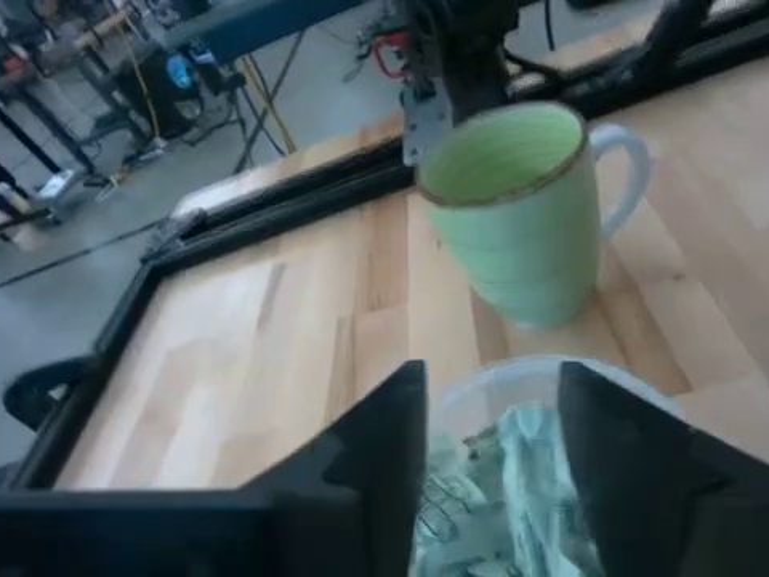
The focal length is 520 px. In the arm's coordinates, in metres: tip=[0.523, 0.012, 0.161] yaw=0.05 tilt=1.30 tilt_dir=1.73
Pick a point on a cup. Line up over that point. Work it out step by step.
Cup: at (503, 226)
Where the gripper would land: (563, 537)
Error right in the image ≈ 0.003 m
Error up in the image ≈ 0.132 m
Image right, in the arm's axes = (cos(yaw), sin(yaw)) = (cos(0.05), sin(0.05)) = (0.999, 0.050)
Image up, in the arm's axes = (-sin(yaw), cos(yaw)) = (-0.050, 0.999)
Move = error right × image right + error up × image up = 0.003 × (0.999, 0.050) + 0.132 × (-0.050, 0.999) = (-0.004, 0.132) m
Target = tip + move = (0.523, 0.012) + (-0.004, 0.132) = (0.519, 0.144) m
Distance to move = √((-0.004)² + 0.132²) = 0.132 m
Lined up to begin with (within 0.02 m)? 0.132 ≥ 0.02, so no
